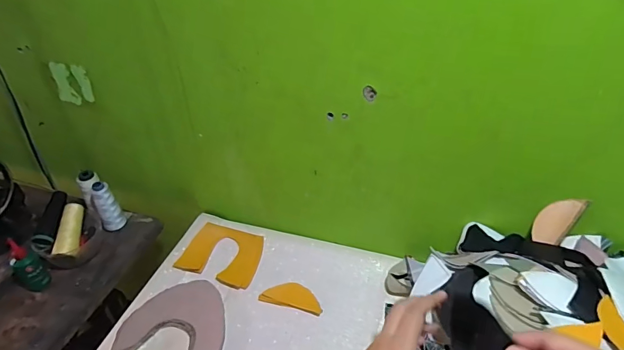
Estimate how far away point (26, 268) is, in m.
0.737
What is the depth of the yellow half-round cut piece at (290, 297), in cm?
74.1
